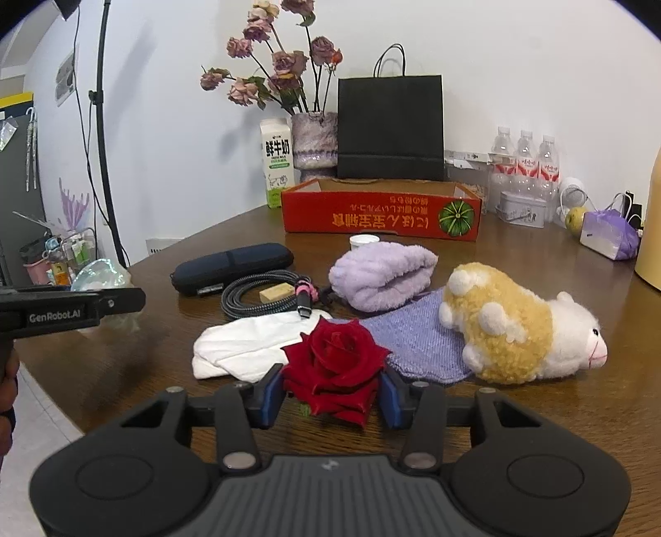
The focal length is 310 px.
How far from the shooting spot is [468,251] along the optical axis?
1.358 ft

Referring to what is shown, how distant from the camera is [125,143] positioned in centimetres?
103.4

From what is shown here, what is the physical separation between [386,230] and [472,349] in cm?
33.4

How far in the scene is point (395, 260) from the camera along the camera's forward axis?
0.840ft

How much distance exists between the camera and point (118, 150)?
3.499 feet

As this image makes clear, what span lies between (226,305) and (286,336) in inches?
3.49

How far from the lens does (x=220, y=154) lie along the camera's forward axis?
914 mm

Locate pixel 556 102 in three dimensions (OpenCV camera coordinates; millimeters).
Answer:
(569, -495, 495)

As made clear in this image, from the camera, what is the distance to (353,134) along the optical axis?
0.649 meters

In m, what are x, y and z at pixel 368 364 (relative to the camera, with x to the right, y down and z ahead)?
(0.016, 0.028, 0.128)

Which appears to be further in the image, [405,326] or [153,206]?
[153,206]

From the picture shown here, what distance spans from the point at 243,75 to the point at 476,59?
688 mm

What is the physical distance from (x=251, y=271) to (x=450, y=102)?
67.0cm

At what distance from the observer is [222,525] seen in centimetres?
3.7

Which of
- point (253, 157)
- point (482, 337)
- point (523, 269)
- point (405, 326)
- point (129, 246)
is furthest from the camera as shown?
point (129, 246)

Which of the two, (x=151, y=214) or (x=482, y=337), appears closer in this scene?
(x=482, y=337)

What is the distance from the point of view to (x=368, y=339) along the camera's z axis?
13.6cm

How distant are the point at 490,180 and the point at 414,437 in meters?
0.697

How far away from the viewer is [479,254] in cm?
40.3

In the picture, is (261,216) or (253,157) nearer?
(261,216)

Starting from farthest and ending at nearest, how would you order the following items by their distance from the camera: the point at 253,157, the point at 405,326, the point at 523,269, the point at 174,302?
the point at 253,157
the point at 523,269
the point at 174,302
the point at 405,326

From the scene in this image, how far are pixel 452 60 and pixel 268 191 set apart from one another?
23.38 inches

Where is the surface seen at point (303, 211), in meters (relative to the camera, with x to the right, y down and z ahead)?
(-0.046, -0.144, 0.491)
